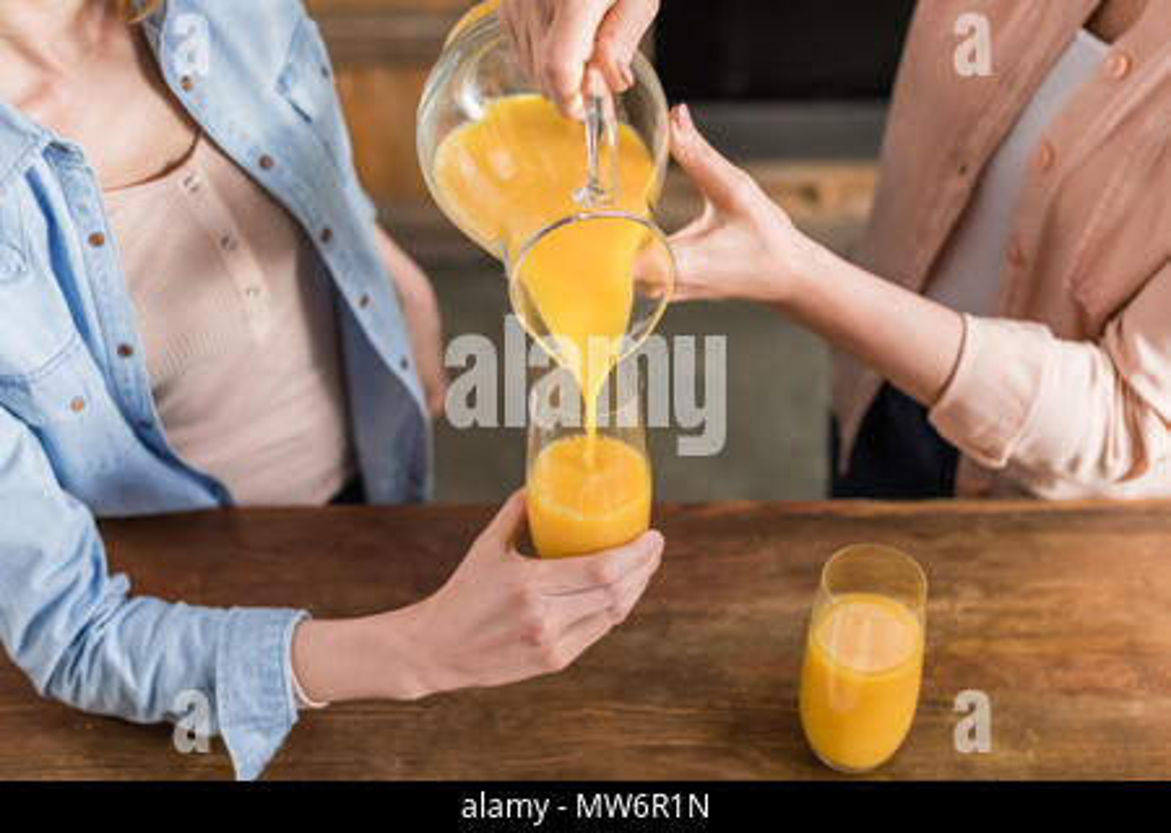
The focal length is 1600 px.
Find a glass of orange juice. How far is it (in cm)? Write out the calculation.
Pixel: (862, 657)
Endpoints: (847, 771), (878, 545)
Size in pixels = sqrt((878 - 847)^2 + (771 - 545)^2) = 228 px
True size ≈ 13.0 cm
Depth = focal length * true size / size in pixels = 1600 * 13.0 / 228 = 91.2 cm
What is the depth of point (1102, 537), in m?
1.019
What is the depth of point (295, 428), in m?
1.125
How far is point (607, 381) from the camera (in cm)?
92.8
